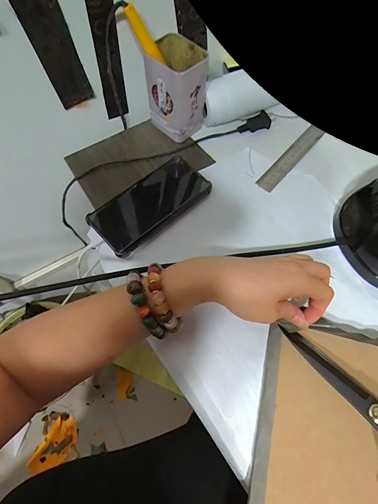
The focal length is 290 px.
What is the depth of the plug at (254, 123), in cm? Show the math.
Opposite edges: (239, 133), (268, 115)
Actual size ≈ 5.6 cm
Size in the image = sqrt((268 - 239)^2 + (133 - 115)^2) = 34 px
Depth = focal length * actual size / size in the image = 290 * 5.6 / 34 = 47.8 cm
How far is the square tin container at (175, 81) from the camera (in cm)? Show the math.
Opposite edges: (178, 33), (178, 143)
Actual size ≈ 16.0 cm
Size in the image = 143 - 33 = 110 px
Depth = focal length * actual size / size in the image = 290 * 16.0 / 110 = 42.2 cm
